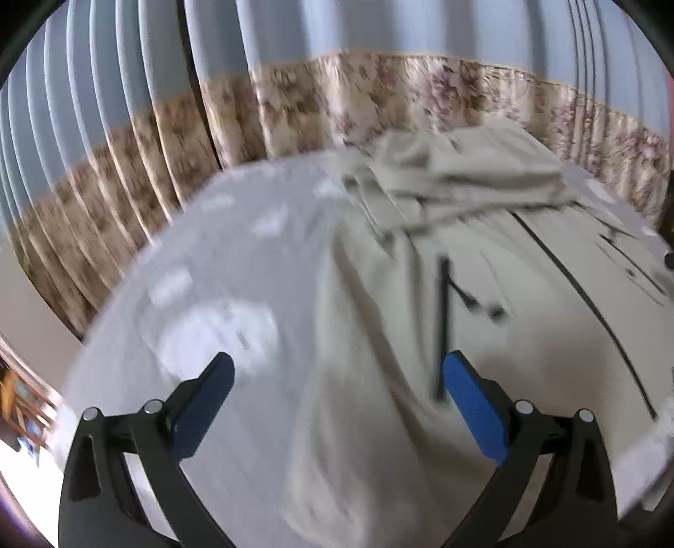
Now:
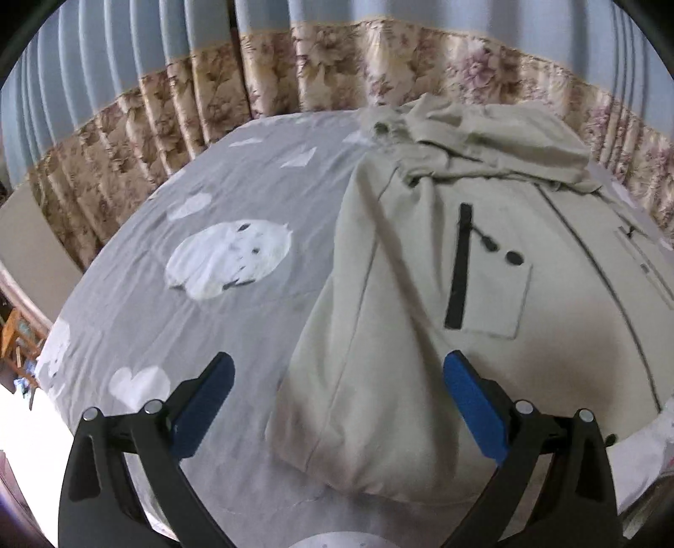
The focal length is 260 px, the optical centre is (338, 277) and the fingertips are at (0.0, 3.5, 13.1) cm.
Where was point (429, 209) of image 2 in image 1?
[407, 274]
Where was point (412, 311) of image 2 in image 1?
[397, 391]
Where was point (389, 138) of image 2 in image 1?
[358, 193]
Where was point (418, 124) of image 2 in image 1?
[387, 175]
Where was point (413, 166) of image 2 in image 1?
[387, 222]
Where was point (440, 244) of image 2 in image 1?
[420, 310]
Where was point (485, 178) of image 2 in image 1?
[460, 219]
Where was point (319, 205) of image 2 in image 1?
[298, 280]
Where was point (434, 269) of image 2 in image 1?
[416, 341]
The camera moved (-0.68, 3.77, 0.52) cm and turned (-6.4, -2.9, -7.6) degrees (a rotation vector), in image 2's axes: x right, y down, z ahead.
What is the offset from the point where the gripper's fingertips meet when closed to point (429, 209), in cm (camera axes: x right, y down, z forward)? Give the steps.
Same point in image 1: (407, 274)
Lens distortion: too large to triangulate
Depth by eye ≈ 20.4 cm
Right of the camera ≈ 7.7 cm
Down from the camera ≈ -5.7 cm
From the fingertips = (right, down, depth) − fingertips = (7.7, -5.7, 20.4) − (0.0, 3.5, 13.1) = (7.7, -9.2, 7.3) cm
Would the fingertips close on that exact spot? no
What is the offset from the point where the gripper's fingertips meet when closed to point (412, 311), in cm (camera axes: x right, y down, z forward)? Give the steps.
Same point in image 1: (397, 391)
Lens distortion: too large to triangulate
Depth by eye ≈ 14.0 cm
Right of the camera ≈ 4.2 cm
Down from the camera ≈ 1.9 cm
From the fingertips = (right, down, depth) − fingertips = (4.2, 1.9, 14.0) − (0.0, 3.5, 13.1) = (4.2, -1.6, 0.9) cm
Would the fingertips close on that exact spot? maybe
